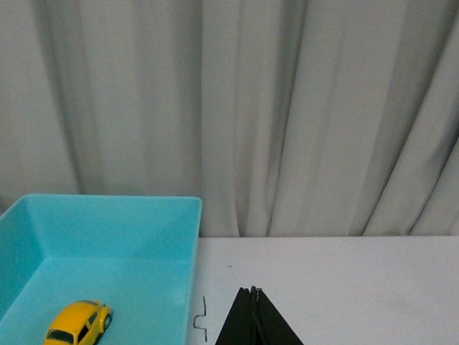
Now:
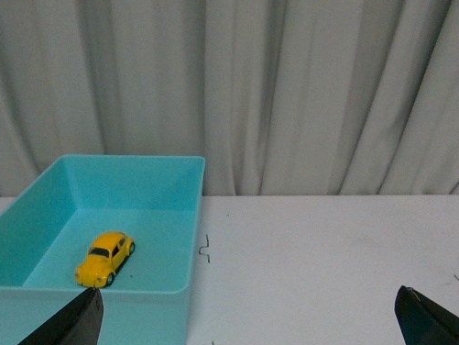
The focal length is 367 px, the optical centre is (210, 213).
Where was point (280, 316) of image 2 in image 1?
out of view
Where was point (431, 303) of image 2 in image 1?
on the gripper
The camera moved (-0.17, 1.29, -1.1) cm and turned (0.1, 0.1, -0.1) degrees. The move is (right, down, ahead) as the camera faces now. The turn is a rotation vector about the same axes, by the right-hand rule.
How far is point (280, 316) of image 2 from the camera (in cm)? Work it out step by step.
In image 1: out of view, so can't triangulate
Estimated depth ≈ 44.1 cm
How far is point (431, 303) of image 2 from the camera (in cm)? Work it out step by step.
In image 1: it moves with the camera, so can't triangulate
Estimated depth ≈ 9.0 cm
